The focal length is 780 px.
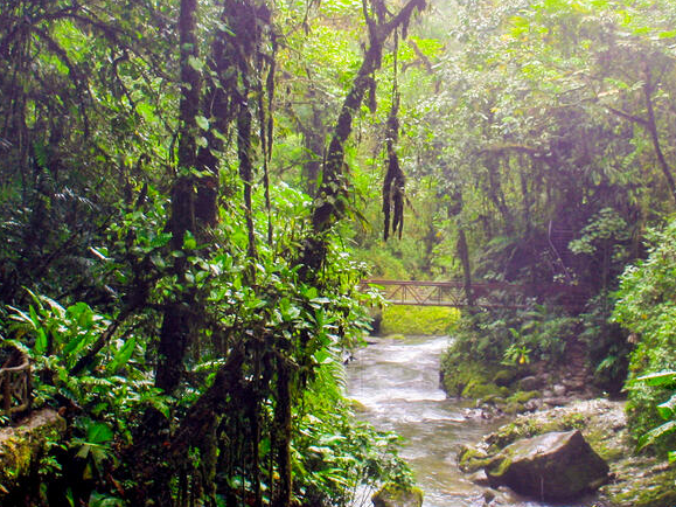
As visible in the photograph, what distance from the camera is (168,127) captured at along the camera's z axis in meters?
6.31

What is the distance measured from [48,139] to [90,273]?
147 cm

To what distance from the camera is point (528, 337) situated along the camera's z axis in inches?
643

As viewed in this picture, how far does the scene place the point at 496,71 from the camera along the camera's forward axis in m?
16.3

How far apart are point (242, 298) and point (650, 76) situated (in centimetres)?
1149

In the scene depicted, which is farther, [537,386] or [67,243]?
[537,386]

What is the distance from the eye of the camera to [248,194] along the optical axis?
6255mm

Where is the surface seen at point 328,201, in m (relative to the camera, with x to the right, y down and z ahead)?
(-0.06, -0.43, 6.40)

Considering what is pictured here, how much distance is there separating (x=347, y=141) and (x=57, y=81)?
2.76 meters

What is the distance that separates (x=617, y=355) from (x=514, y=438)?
3540 mm

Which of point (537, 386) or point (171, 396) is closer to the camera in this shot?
point (171, 396)

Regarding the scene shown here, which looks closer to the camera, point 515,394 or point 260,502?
point 260,502

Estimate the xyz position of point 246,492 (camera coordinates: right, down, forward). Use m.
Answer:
(-0.75, 2.01, 6.64)

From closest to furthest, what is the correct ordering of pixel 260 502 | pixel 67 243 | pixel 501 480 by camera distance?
pixel 260 502 → pixel 67 243 → pixel 501 480

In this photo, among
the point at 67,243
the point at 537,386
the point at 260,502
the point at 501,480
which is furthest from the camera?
the point at 537,386

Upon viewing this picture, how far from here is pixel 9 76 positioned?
6746 mm

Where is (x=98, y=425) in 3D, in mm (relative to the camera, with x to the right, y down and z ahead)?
(-1561, 1135, 5296)

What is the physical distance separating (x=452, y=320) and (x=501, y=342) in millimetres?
8106

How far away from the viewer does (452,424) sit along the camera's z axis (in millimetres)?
13909

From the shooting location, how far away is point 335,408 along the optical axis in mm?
8031

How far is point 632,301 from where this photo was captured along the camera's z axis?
1210cm

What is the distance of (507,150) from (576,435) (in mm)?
8079

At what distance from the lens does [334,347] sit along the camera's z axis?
6729 millimetres
